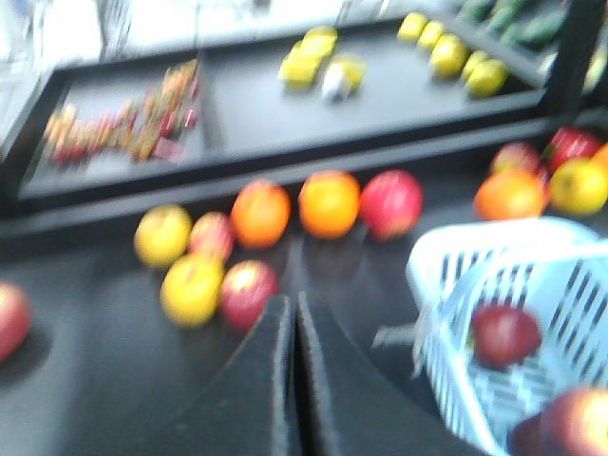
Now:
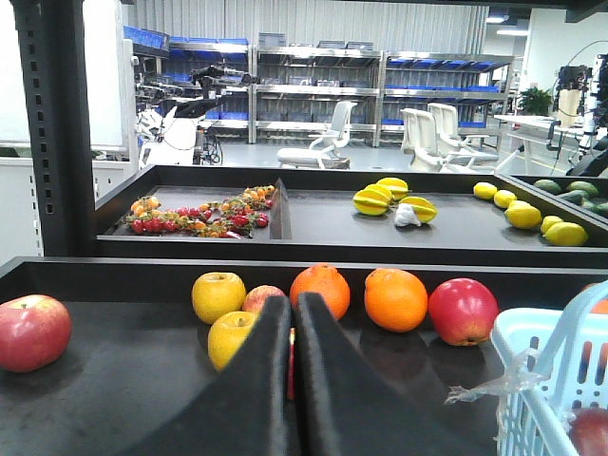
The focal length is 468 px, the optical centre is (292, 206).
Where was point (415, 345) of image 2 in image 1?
[350, 244]
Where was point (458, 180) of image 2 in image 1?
[384, 20]
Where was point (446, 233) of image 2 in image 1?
[373, 98]
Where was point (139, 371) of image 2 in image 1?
[107, 333]
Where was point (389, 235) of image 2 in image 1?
[320, 113]
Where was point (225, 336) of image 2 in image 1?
[178, 293]
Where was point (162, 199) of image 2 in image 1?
[78, 103]
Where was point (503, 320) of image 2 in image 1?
[419, 256]
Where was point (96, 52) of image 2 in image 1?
out of view
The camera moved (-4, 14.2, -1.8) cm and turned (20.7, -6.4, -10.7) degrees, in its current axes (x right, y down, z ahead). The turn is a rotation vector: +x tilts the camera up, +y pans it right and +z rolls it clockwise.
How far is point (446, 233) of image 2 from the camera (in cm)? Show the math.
Match in image 1: (373, 98)
Lens distortion: small
Without the rotation = (373, 98) rotated by (-20.7, 6.4, 10.7) degrees = (430, 290)
Parallax in y = 290 - 233 = 57 px
Pixels from centre = 290 - 206 = 84 px
Depth = (focal length × move down - pixels from centre × move ahead) / parallax = (468 × 14.2 - 84 × (-1.8)) / 57 = (6645.6 - (-151.2)) / 57 = 6796.8 / 57 = 119.2 cm
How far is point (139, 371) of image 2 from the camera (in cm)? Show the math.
Match in image 1: (107, 333)
Lens distortion: small
Without the rotation = (107, 333) rotated by (-20.7, 6.4, 10.7) degrees = (100, 492)
Parallax in y = 492 - 371 = 121 px
Pixels from centre = 492 - 206 = 286 px
Depth = (focal length × move down - pixels from centre × move ahead) / parallax = (468 × 14.2 - 286 × (-1.8)) / 121 = (6645.6 - (-514.8)) / 121 = 7160.4 / 121 = 59.2 cm
